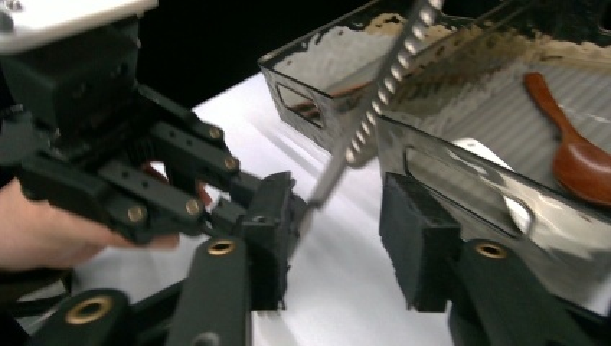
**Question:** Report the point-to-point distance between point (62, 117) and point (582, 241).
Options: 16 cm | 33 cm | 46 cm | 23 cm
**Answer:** 23 cm

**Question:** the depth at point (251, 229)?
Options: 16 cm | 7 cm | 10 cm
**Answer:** 7 cm

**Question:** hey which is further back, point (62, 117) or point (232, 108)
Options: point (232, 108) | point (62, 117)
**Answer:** point (232, 108)

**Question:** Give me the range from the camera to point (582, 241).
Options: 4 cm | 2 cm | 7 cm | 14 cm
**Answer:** 14 cm

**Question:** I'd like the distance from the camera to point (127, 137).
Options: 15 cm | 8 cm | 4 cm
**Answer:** 15 cm

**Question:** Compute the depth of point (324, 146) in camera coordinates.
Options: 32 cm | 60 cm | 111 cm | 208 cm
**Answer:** 32 cm

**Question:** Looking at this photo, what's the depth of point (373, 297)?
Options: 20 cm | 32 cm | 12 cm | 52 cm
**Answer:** 20 cm

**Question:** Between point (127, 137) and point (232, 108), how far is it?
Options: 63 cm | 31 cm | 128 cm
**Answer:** 31 cm

